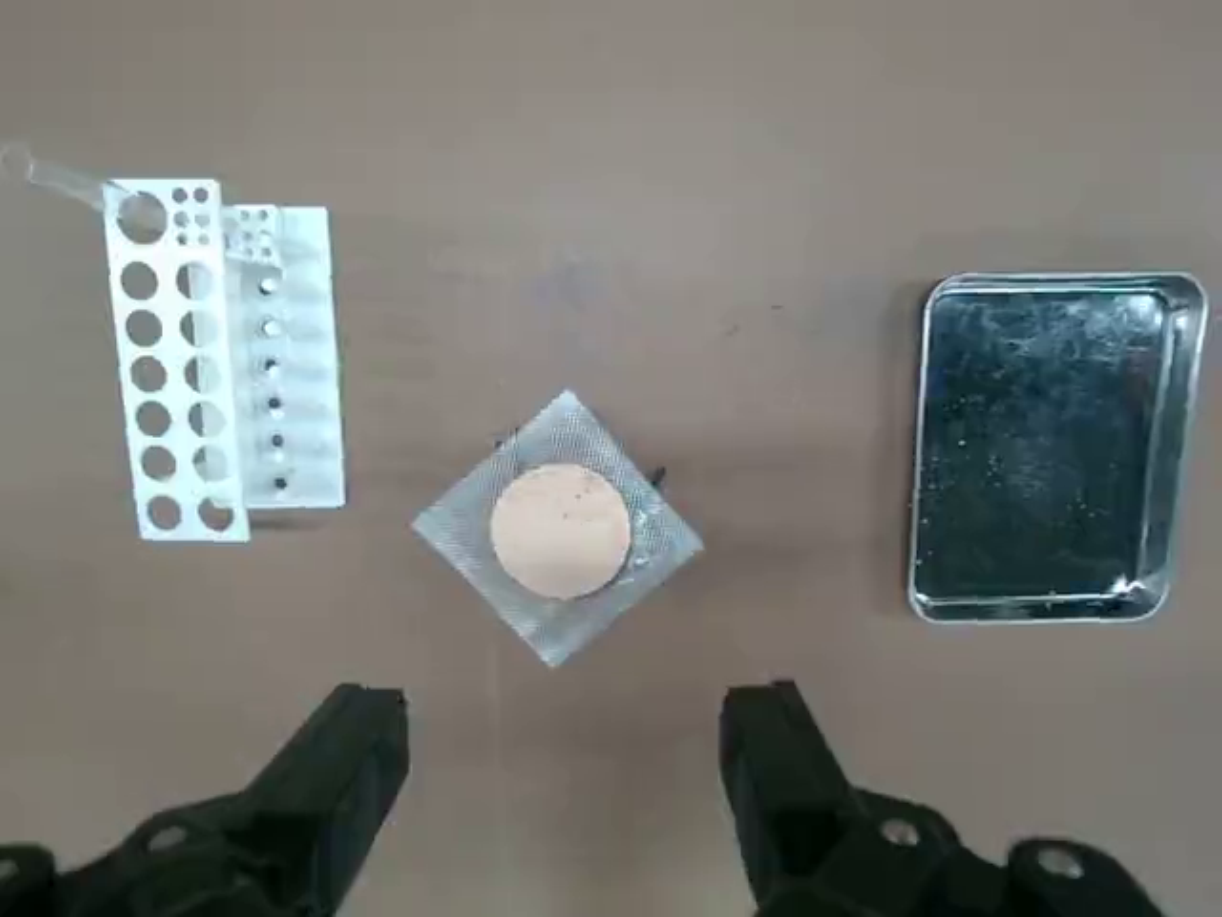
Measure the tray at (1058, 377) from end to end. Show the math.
Real span ~ 26.4 cm
Endpoints: (1048, 619), (1066, 276)
Apparent span = sqrt((1066 - 1048)**2 + (619 - 276)**2) = 343 px
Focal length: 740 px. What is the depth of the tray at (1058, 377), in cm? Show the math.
Distance from the camera = focal length * real span / apparent span = 740 * 26.4 / 343 = 57.0 cm
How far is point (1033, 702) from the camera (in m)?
0.60
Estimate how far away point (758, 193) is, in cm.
52.8
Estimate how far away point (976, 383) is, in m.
0.55
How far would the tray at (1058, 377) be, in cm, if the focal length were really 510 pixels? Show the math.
Distance from the camera = focal length * real span / apparent span = 510 * 26.4 / 343 = 39.3 cm
